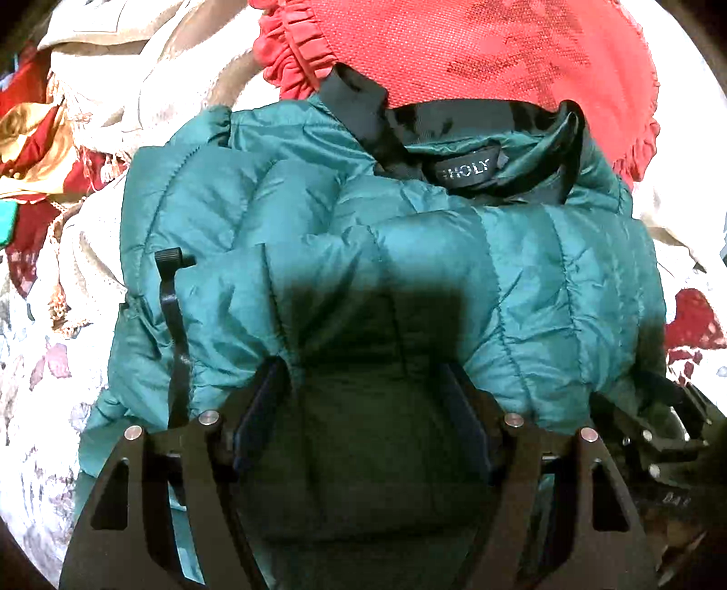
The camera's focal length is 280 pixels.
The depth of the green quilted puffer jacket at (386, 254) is four inches.
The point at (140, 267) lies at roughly four inches from the camera.
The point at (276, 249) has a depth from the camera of four inches.
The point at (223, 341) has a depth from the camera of four inches.
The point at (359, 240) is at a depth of four inches.
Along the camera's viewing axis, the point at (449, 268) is four inches out.
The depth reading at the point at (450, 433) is three inches.
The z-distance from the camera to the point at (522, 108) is five inches.
